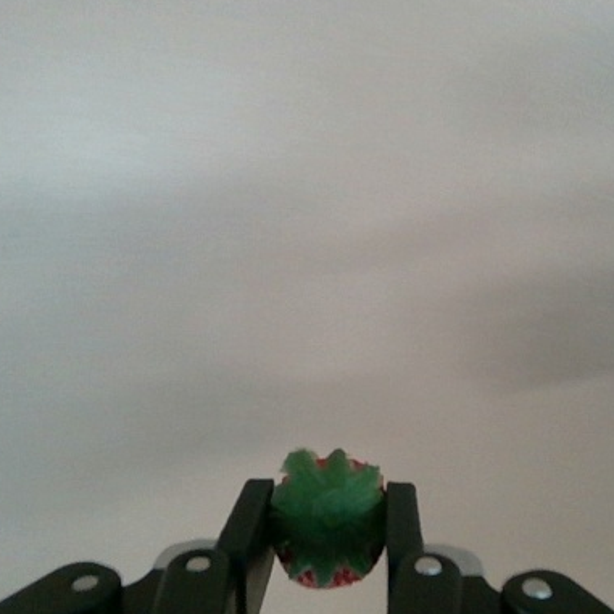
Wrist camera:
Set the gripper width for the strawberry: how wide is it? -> 2.7 cm
